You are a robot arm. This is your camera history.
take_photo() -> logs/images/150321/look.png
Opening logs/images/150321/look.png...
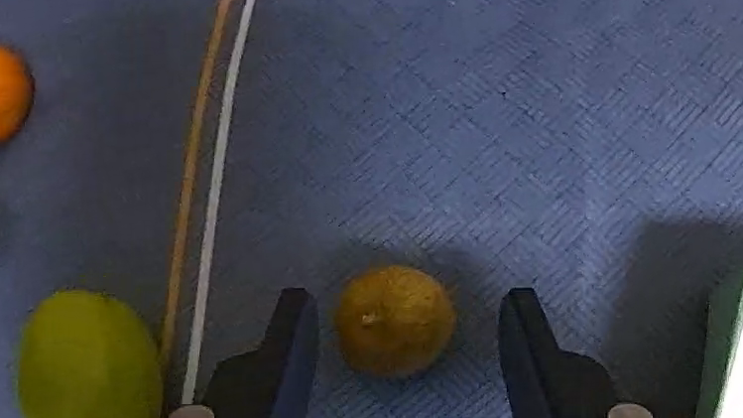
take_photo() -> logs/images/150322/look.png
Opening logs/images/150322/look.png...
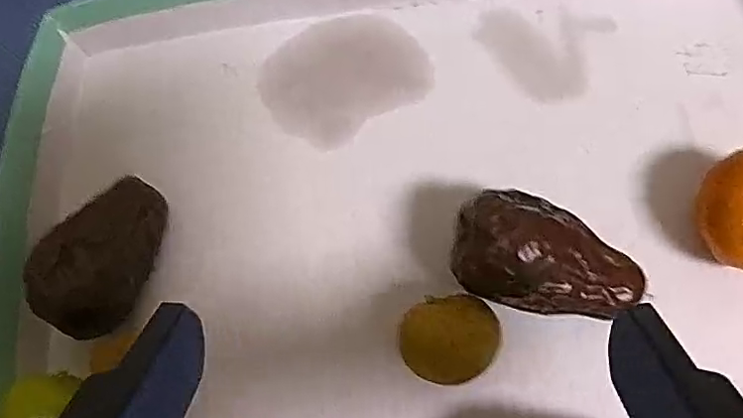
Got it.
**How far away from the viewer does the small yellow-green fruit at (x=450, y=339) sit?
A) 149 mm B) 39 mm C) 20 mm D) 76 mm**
A)

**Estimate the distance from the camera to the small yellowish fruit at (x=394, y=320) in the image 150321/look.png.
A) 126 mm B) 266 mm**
A)

